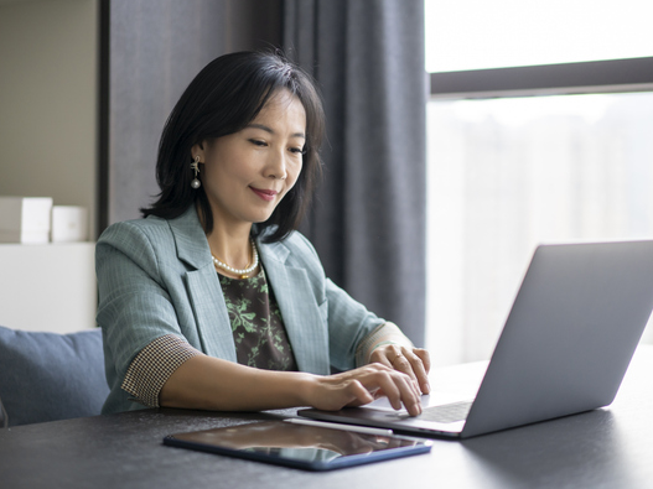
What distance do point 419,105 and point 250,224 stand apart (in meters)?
0.99

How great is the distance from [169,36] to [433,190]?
0.97m

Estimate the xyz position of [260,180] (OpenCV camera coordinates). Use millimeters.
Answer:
(-120, -118, 1737)

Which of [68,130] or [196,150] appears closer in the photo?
[196,150]

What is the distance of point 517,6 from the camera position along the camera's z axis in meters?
2.65

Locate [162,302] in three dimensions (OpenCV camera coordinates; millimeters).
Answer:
(-251, 89, 1469)

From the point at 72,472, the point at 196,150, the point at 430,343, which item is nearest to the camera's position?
the point at 72,472

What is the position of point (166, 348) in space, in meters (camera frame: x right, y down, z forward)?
(-0.23, 0.15, 1.35)

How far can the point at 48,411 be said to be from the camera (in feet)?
5.76

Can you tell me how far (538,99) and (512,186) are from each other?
0.89 feet

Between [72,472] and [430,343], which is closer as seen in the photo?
[72,472]

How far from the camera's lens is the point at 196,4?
264 cm

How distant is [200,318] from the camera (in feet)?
5.11

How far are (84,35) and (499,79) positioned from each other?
3.74 ft

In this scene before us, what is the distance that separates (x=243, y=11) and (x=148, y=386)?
5.63 feet

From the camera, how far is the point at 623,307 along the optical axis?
3.90 feet

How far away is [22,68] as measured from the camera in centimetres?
264

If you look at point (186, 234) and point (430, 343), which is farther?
point (430, 343)

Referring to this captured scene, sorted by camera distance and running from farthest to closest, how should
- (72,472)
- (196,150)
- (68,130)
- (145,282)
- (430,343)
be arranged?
(430,343) > (68,130) > (196,150) > (145,282) > (72,472)

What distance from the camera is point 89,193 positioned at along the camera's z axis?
2463mm

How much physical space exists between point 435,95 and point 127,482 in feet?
7.09

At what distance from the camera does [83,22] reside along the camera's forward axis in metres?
2.48

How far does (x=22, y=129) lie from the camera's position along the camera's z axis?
104 inches
